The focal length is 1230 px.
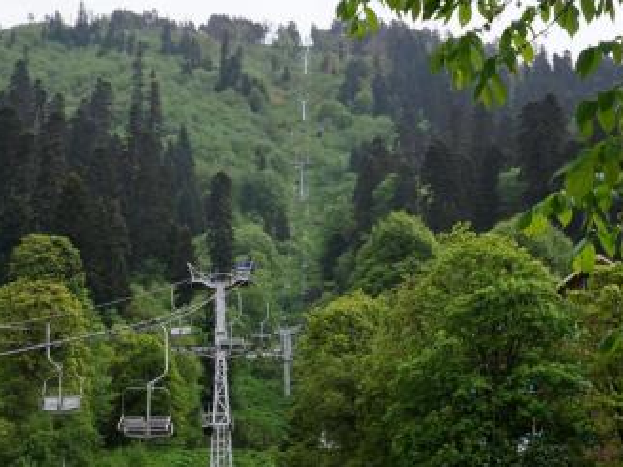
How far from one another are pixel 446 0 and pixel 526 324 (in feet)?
97.5

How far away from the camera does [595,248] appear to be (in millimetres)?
6251

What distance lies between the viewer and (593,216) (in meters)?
5.81

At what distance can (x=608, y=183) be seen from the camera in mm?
5492

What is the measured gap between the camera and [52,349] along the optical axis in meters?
62.5

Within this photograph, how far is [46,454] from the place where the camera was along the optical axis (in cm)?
5579

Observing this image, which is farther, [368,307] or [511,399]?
[368,307]

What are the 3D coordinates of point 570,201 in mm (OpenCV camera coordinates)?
(1181, -147, 5700)

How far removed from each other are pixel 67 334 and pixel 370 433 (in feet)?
88.4

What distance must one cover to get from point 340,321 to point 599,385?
50.2 ft

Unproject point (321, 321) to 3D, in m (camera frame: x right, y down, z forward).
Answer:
(0.37, 3.44, 48.42)

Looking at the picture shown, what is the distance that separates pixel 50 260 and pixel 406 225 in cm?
2222

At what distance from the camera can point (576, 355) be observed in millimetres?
35858

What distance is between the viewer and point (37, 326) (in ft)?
200

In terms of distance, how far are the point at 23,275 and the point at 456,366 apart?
150 feet

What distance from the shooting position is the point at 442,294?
1589 inches

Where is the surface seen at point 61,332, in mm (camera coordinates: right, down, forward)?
(-12556, 4982, 61463)

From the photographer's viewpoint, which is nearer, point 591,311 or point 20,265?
point 591,311

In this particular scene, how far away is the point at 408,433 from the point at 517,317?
4.57 metres

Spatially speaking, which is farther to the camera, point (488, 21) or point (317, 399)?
point (317, 399)

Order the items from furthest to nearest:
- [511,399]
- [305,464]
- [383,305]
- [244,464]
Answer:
[244,464] > [383,305] > [305,464] > [511,399]

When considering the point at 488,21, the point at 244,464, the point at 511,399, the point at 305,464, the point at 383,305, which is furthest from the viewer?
the point at 244,464

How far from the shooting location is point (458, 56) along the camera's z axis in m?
6.00
